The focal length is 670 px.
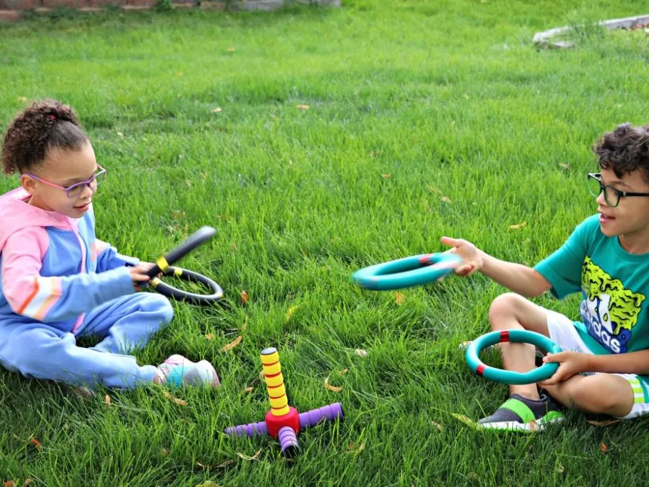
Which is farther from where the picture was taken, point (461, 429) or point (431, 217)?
point (431, 217)

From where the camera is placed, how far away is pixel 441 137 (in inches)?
232

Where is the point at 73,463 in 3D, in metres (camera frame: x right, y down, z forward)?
(-0.94, 0.82, 2.50)

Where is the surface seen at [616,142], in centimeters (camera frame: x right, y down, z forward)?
(114, -39, 264)

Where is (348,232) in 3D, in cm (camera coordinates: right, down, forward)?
(15, -7, 421)

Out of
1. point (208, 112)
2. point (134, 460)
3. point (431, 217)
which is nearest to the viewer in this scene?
point (134, 460)

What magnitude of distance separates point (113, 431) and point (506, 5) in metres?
13.6

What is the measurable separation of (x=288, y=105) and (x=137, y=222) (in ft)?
10.4

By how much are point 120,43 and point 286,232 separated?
7.80m

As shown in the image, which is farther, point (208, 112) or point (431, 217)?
point (208, 112)

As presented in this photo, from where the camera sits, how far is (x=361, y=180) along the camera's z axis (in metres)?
5.00

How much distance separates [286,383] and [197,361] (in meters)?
0.49

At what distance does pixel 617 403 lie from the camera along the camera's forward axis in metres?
2.67

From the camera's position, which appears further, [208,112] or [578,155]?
[208,112]

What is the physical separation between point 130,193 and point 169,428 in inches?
105

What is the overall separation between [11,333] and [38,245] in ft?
1.40

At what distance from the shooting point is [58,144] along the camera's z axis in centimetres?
283

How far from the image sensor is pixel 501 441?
8.56ft

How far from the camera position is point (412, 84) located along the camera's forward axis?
7.83 meters

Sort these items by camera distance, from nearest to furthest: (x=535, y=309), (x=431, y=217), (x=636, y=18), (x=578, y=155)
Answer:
(x=535, y=309) < (x=431, y=217) < (x=578, y=155) < (x=636, y=18)

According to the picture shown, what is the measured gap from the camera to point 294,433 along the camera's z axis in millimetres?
2573

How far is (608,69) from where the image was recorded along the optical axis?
8285 millimetres

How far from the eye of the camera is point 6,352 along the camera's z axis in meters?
2.95
